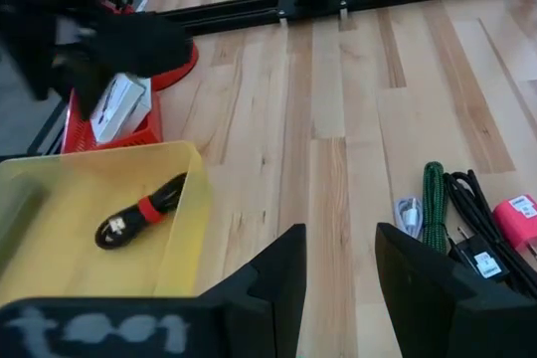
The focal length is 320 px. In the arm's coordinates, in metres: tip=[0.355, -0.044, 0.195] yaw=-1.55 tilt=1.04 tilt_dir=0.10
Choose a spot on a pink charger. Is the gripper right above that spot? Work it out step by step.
Pink charger: pixel (524, 220)
Going straight down, the gripper lands: below the picture
Gap right in the picture ≈ 0.150 m
Gap up in the picture ≈ 0.095 m
Picture right, in the arm's axes = (cos(yaw), sin(yaw)) = (cos(-1.55), sin(-1.55)) = (0.021, -1.000)
Picture up, in the arm's axes = (-sin(yaw), cos(yaw)) = (1.000, 0.021)
Move = gap right · picture right + gap up · picture up = 0.150 · (0.021, -1.000) + 0.095 · (1.000, 0.021) = (0.098, -0.148) m
Target = tip + move = (0.355, -0.044) + (0.098, -0.148) = (0.453, -0.192) m
Distance to move = √(0.098² + (-0.148)²) = 0.178 m
Lined up (within 0.02 m)? 0.178 ≥ 0.02, so no
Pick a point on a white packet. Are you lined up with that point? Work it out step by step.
White packet: pixel (116, 100)
Going straight down, the gripper lands: below the picture
Gap right in the picture ≈ -0.271 m
Gap up in the picture ≈ 0.272 m
Picture right, in the arm's axes = (cos(yaw), sin(yaw)) = (cos(-1.55), sin(-1.55)) = (0.021, -1.000)
Picture up, in the arm's axes = (-sin(yaw), cos(yaw)) = (1.000, 0.021)
Move = gap right · picture right + gap up · picture up = -0.271 · (0.021, -1.000) + 0.272 · (1.000, 0.021) = (0.266, 0.277) m
Target = tip + move = (0.355, -0.044) + (0.266, 0.277) = (0.621, 0.233) m
Distance to move = √(0.266² + 0.277²) = 0.384 m
Lined up (within 0.02 m)? 0.384 ≥ 0.02, so no
